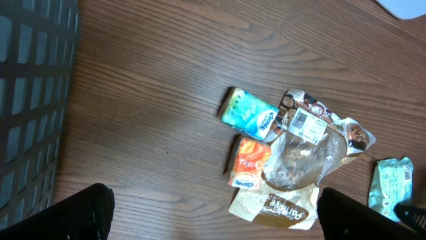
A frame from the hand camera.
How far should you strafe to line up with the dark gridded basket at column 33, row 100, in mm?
150 mm to the left or so.
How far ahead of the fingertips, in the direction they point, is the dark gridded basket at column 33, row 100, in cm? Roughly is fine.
10 cm more.
